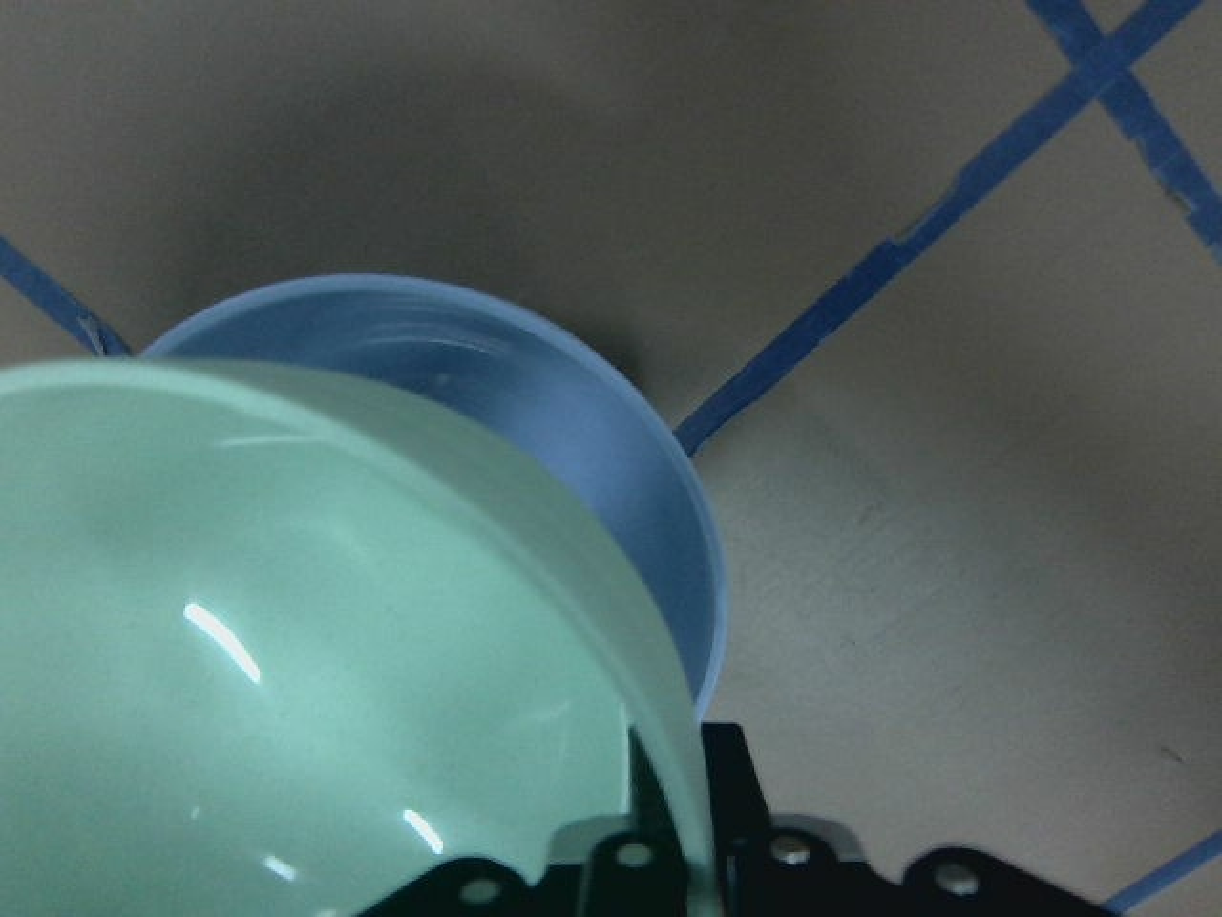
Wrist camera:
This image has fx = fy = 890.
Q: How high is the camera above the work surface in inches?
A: 9.6 in.
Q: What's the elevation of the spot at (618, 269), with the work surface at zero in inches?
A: 0.0 in.
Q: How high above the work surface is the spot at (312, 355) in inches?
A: 1.2 in.
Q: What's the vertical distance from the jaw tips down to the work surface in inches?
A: 4.5 in.
